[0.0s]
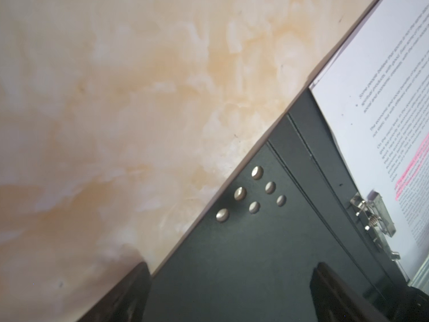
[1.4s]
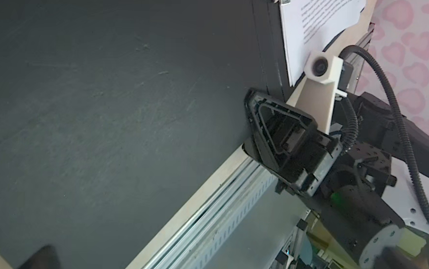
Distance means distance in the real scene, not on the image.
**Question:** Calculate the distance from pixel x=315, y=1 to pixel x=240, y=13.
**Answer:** around 15.8 centimeters

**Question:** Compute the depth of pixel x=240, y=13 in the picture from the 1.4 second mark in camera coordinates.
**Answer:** around 29.0 centimeters

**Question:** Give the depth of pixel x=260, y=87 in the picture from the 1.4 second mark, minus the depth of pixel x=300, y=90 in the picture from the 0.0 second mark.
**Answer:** 29.0 centimeters

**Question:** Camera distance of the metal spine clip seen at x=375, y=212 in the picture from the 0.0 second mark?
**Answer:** around 15.7 centimeters

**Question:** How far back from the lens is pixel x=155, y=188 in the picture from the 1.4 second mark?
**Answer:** around 31.0 centimeters

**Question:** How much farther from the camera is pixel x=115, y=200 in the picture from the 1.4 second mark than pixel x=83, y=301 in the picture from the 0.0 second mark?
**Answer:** 19.3 centimeters

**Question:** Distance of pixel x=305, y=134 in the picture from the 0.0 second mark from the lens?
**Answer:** around 10.2 centimeters

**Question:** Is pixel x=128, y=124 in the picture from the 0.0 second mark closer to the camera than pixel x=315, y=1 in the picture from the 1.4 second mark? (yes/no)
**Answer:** yes

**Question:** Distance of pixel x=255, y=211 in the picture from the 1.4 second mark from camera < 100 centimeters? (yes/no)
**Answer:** yes

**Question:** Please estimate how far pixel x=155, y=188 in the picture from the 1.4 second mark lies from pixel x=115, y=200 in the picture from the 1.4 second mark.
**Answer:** around 4.5 centimeters

